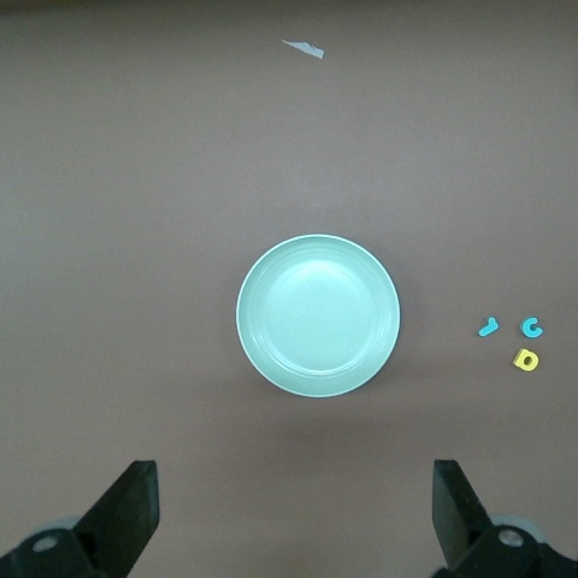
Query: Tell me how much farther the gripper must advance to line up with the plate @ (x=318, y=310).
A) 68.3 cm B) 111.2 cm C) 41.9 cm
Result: C
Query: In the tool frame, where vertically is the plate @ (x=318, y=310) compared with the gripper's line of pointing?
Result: up by 0.6 cm
